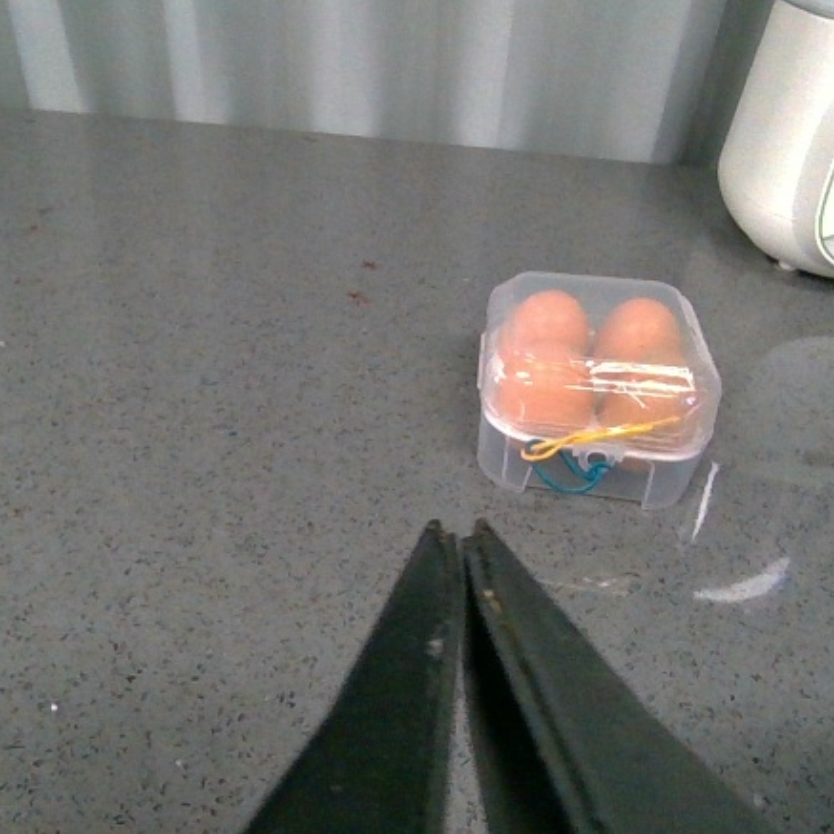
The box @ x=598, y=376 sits 13 in from the camera.
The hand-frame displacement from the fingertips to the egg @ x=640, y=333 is 4 in right, 3 in down and 9 in forward.
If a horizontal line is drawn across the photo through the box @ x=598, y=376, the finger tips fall below it.
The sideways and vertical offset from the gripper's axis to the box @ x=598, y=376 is 3 in right and 3 in down.
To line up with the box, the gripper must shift right.
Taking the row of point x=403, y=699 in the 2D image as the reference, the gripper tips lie above it.
